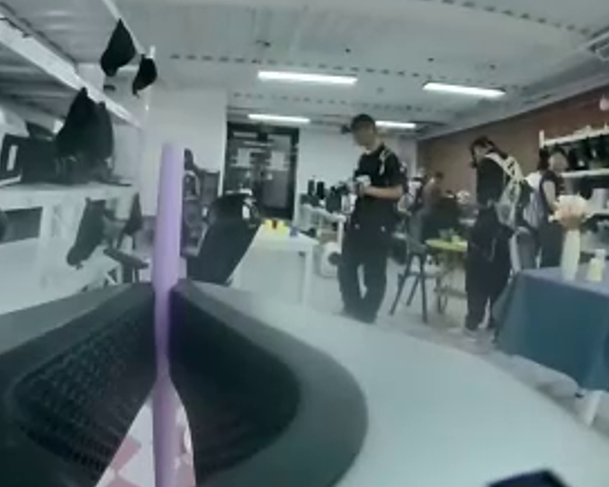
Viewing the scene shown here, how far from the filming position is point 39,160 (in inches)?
39.68

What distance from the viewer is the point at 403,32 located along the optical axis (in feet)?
11.000

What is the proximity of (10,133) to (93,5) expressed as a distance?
0.755 m

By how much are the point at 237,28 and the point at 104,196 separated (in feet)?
8.889

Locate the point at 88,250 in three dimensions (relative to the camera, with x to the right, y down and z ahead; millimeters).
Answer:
(-850, 82, 1237)

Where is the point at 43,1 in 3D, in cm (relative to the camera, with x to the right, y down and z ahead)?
(-105.7, -96.3, 86.6)

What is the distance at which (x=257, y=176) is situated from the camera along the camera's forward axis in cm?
525.6

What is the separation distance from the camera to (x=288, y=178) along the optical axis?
5.361m

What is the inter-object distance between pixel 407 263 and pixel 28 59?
336.9cm

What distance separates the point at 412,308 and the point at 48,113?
364.6 centimetres

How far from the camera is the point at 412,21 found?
285.2 centimetres

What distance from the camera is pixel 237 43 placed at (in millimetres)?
3505

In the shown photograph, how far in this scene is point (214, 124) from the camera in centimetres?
480.9

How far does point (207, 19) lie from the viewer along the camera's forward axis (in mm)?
2815

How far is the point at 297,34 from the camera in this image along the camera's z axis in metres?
3.218

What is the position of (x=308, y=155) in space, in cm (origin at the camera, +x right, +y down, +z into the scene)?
(10.7, -133.6, 536.4)
